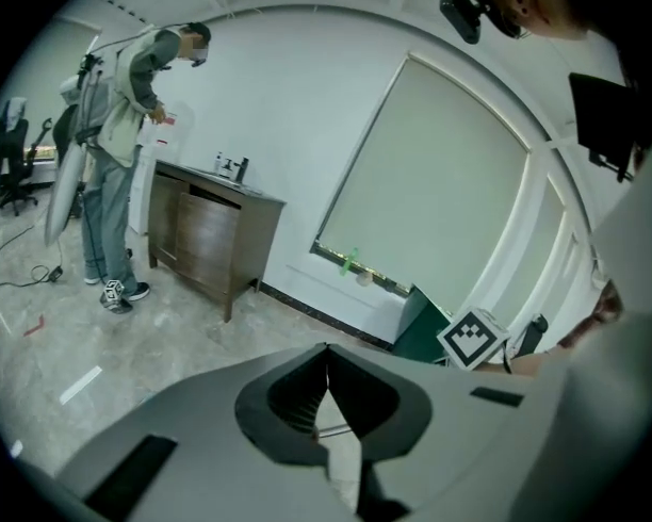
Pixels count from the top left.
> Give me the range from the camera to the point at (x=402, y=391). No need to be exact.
The point at (x=402, y=391) sits 5 cm from the camera.
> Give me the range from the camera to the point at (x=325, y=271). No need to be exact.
The point at (x=325, y=271) sits 121 cm from the camera.
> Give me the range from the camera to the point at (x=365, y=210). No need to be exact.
The point at (x=365, y=210) sits 124 cm from the camera.
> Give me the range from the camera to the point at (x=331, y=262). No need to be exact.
The point at (x=331, y=262) sits 141 cm from the camera.
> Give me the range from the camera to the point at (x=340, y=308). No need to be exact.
The point at (x=340, y=308) sits 128 cm from the camera.
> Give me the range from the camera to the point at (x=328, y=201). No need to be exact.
The point at (x=328, y=201) sits 112 cm from the camera.
